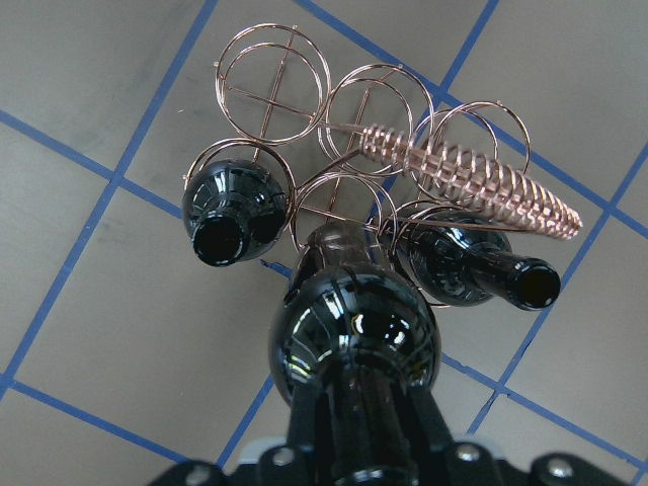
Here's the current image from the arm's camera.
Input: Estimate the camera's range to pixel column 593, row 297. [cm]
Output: 53.7 centimeters
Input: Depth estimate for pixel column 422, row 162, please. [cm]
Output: 16.9 centimeters
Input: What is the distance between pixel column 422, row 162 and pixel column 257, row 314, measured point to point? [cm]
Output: 36.0 centimeters
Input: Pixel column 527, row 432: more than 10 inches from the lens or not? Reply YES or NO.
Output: YES
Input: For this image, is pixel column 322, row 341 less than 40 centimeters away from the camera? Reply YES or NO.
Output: YES
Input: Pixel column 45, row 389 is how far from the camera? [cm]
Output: 48.2 centimeters
